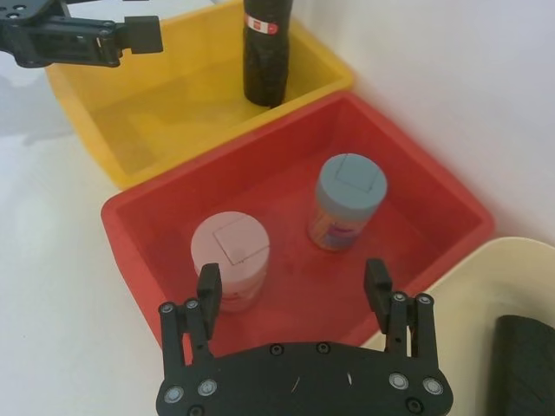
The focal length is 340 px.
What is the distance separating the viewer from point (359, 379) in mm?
104

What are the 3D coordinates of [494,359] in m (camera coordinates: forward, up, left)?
(0.256, -0.115, -0.164)

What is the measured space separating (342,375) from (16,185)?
0.343 metres

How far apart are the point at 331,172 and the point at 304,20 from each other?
0.212 meters

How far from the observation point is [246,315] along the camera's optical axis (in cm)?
27.1

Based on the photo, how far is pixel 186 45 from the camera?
1.178 ft

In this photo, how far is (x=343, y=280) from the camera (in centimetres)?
29.0

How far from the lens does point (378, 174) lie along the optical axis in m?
0.247

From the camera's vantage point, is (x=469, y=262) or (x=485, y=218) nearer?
(x=469, y=262)

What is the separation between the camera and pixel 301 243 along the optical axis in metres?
0.304

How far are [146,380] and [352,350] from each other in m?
0.195

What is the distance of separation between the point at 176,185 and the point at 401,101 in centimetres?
20.9

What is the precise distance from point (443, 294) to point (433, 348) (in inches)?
6.80

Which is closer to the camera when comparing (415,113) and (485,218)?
(485,218)

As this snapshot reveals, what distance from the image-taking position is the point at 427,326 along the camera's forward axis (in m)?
0.138

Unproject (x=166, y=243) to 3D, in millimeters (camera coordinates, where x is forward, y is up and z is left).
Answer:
(290, -31, 96)

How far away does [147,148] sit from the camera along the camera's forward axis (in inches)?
13.50

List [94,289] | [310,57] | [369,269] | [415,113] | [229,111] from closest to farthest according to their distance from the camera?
1. [369,269]
2. [94,289]
3. [415,113]
4. [310,57]
5. [229,111]

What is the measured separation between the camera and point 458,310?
279 millimetres

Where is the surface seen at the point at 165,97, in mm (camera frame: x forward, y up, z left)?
(379, 123, 127)

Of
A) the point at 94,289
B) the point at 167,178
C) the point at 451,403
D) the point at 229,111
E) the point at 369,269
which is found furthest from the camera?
the point at 229,111

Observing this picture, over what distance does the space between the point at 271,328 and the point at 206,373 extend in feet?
0.544
